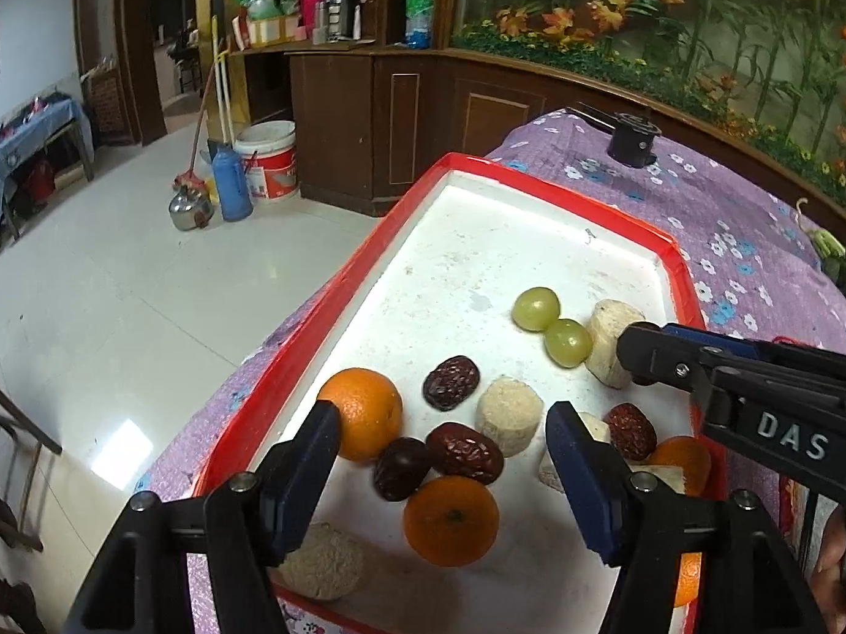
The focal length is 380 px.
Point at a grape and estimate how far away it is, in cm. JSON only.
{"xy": [538, 305], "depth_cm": 19.3}
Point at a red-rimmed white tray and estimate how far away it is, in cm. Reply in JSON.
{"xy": [429, 289], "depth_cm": 21.7}
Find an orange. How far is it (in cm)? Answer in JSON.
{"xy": [453, 516], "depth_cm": 10.8}
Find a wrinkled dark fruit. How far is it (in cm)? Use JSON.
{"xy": [459, 449], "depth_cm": 13.4}
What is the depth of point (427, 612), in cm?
10.5
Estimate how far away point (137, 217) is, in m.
1.548
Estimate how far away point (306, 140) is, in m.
1.449
